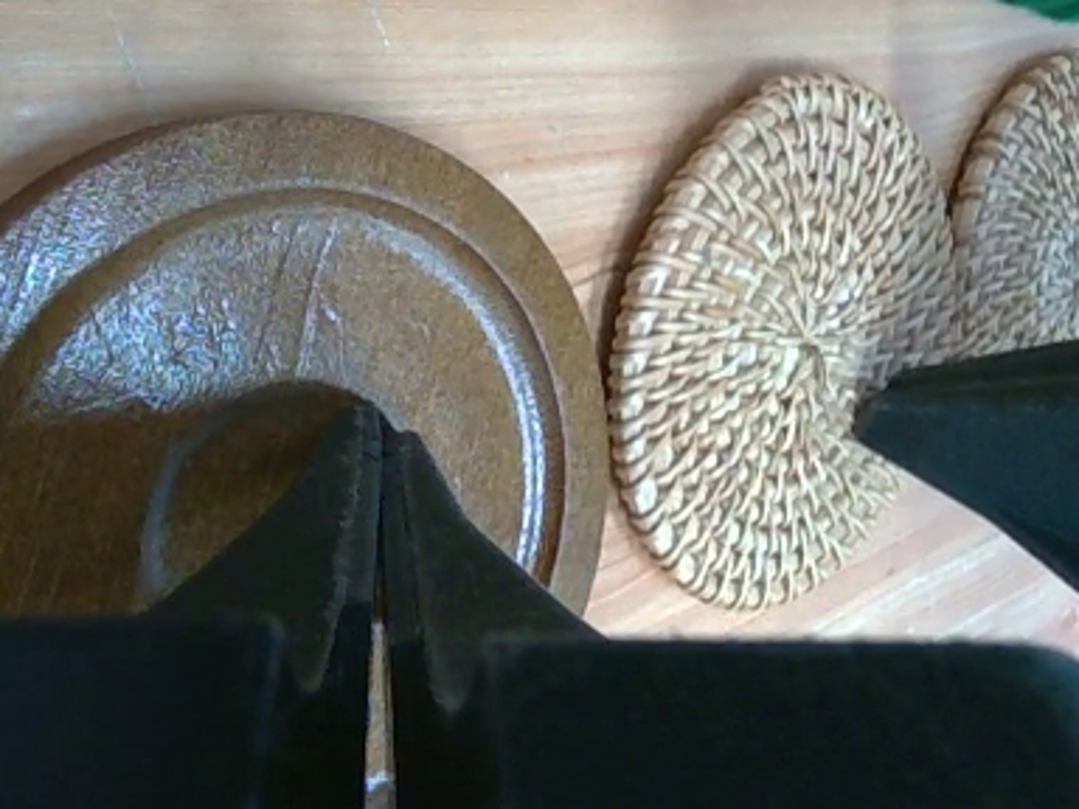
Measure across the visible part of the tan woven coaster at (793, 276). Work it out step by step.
True size ≈ 10.0 cm
Opposite edges: (679, 582), (880, 96)
Size in pixels = √((880 - 679)² + (582 - 96)²) = 526 px
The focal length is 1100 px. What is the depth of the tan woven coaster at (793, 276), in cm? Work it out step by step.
Distance from the camera = focal length × true size / size in pixels = 1100 × 10.0 / 526 = 20.9 cm
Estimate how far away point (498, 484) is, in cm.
16.0
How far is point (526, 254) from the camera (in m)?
0.155
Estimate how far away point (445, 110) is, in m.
0.157
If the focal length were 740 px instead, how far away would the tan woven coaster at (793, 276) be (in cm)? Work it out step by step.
Distance from the camera = focal length × true size / size in pixels = 740 × 10.0 / 526 = 14.1 cm
